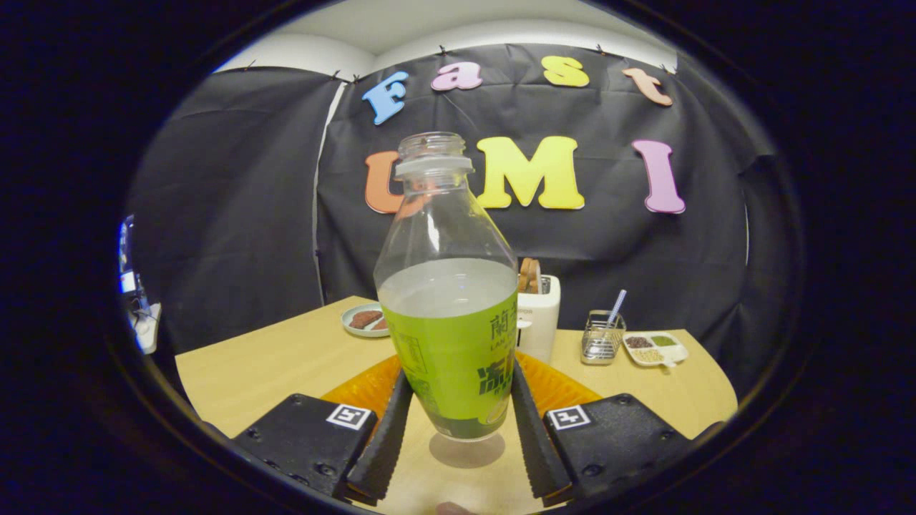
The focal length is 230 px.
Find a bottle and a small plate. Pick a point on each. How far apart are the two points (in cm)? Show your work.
Bottle: pixel (446, 277), depth ≈ 8.5 cm
Small plate: pixel (351, 312), depth ≈ 61.4 cm
Difference across the image ≈ 36.7 cm
Depth difference = 61.4 - 8.5 = 52.9 cm
Distance = sqrt(difference across the image^2 + depth difference^2) = sqrt(36.7^2 + 52.9^2) = 64.4 cm
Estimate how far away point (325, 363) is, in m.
0.382
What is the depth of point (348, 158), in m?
0.836
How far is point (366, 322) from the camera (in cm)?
57.0
